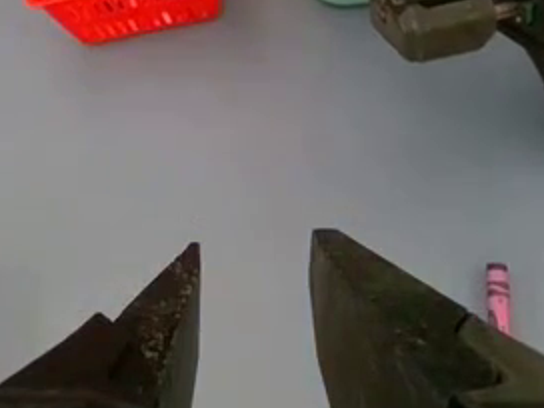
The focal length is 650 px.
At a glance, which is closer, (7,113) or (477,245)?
(477,245)

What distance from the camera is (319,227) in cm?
32.1

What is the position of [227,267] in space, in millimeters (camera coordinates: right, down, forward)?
(-23, 30, 319)

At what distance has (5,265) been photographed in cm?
33.4

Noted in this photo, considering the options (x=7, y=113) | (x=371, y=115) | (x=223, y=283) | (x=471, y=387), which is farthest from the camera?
(x=7, y=113)

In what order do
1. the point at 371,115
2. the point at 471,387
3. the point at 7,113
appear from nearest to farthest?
1. the point at 471,387
2. the point at 371,115
3. the point at 7,113

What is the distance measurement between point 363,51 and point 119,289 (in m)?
0.183

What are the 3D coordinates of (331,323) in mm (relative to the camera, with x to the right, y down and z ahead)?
(8, 17, 95)

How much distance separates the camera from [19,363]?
31.1 cm

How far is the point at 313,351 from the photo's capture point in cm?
29.7

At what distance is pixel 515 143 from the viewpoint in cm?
32.7

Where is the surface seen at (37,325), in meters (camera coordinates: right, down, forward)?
(-0.118, 0.061, 0.318)

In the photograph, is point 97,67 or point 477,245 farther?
point 97,67

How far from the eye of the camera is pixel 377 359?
80 millimetres

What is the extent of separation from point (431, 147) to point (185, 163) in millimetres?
125

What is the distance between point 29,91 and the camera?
1.248 feet

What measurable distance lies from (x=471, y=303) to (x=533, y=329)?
0.025 m

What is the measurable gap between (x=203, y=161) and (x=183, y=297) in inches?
10.60

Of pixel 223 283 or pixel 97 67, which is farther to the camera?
pixel 97 67

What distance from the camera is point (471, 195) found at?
31.8 cm

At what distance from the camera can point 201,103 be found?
1.181ft

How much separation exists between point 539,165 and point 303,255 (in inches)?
4.61

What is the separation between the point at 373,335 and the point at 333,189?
249mm
